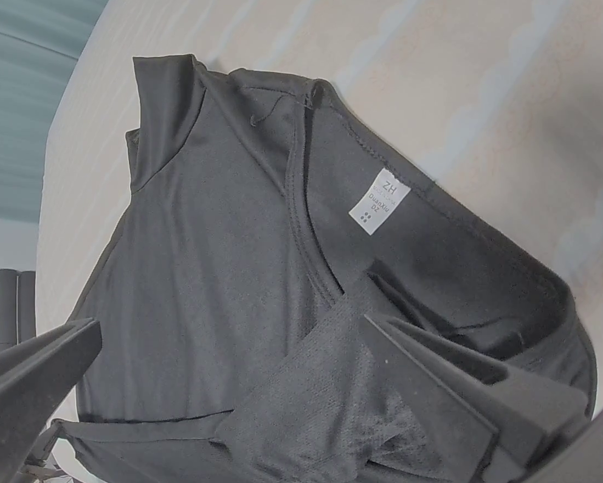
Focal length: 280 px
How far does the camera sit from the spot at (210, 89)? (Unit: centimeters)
20.2cm
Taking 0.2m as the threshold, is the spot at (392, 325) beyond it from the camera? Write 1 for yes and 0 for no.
0
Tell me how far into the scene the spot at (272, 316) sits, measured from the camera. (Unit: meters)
0.188m
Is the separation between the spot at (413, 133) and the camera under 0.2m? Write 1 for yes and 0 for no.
1
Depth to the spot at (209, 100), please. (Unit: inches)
8.8in
